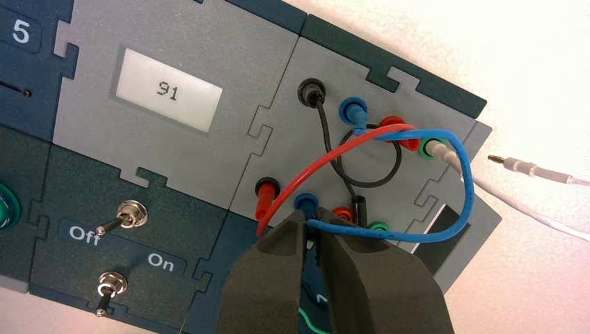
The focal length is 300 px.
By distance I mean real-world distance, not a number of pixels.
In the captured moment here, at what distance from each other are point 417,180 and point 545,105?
0.17 metres

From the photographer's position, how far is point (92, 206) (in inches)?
6.55

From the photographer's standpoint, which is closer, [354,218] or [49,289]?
[354,218]

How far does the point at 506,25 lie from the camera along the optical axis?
21.6cm

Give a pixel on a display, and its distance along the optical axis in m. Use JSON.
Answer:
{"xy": [168, 89], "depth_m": 0.145}

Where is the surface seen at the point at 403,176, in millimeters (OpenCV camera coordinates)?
(59, 6, 159)

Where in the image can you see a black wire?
(362, 182)

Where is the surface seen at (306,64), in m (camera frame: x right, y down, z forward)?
(0.006, -0.048, 0.140)

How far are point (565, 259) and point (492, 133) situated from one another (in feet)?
0.52

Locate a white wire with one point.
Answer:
[536, 170]

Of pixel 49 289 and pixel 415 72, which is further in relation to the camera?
pixel 49 289

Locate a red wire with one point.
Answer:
[314,165]

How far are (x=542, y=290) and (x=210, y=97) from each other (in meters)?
0.37

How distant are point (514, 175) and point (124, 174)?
301 mm

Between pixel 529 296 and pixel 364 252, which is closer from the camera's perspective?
pixel 364 252

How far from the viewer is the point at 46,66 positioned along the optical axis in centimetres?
14.2

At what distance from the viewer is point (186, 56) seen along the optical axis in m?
0.14

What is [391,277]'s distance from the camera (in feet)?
0.24

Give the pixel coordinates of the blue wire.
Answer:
(463, 161)

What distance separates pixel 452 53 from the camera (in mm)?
223

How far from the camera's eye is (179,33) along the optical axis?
0.447ft

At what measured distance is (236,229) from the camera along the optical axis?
0.17 meters
